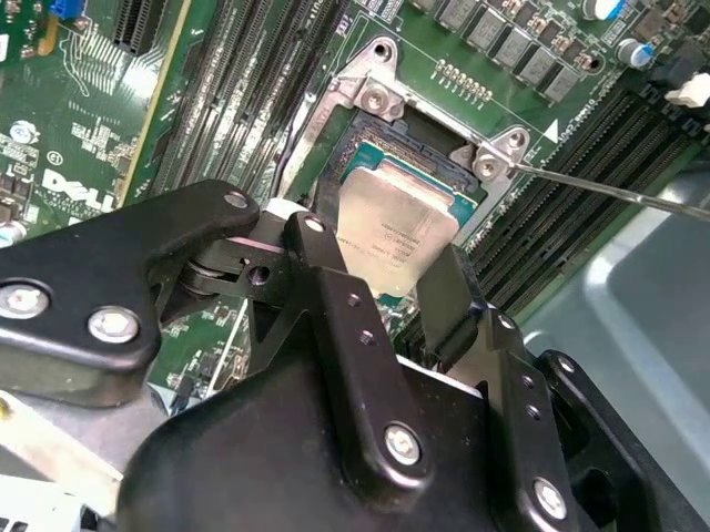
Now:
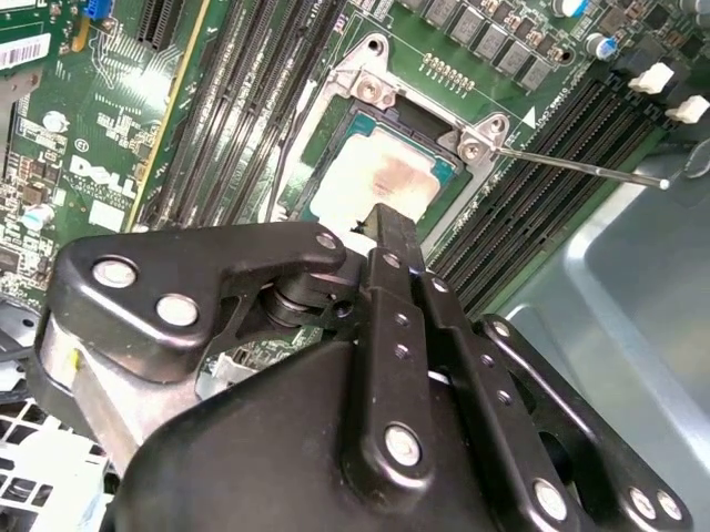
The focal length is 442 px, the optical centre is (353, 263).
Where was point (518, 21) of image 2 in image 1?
[543, 24]
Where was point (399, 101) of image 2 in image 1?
[409, 112]
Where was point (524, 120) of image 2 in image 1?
[545, 134]
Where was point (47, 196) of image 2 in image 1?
[17, 213]
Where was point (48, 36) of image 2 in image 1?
[6, 37]
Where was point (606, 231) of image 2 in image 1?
[631, 254]
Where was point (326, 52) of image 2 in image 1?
[327, 57]
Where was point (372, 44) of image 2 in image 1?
[378, 49]
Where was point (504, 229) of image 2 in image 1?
[520, 251]
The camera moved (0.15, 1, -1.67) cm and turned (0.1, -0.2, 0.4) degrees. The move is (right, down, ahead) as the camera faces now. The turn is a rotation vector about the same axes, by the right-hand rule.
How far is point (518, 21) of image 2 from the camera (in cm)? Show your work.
Match in image 1: (543, 24)
Lens distortion: small
With the camera's turn undone = (543, 24) rotated by (-0.1, 0.2, -0.4) degrees = (543, 23)
Parallax in x = 543 - 518 = 25 px
Pixels from centre = 543 - 353 = 190 px
Depth = (focal length * move right - pixels from centre * move ahead) / parallax = (442 * 0.15 - 190 * (-1.67)) / 25 = (66.3 - (-317.3)) / 25 = 383.6 / 25 = 15.3 cm
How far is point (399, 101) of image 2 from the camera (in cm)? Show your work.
Match in image 1: (409, 112)
Lens distortion: small
With the camera's turn undone = (409, 112) rotated by (-0.1, 0.2, -0.4) degrees = (409, 112)
Parallax in y = 112 - 101 = 11 px
Pixels from centre = 112 - 263 = -151 px
Depth = (focal length * move down - pixels from centre * move ahead) / parallax = (442 * 1 - (-151) * (-1.67)) / 11 = (442 - 252.17) / 11 = 189.83 / 11 = 17.3 cm
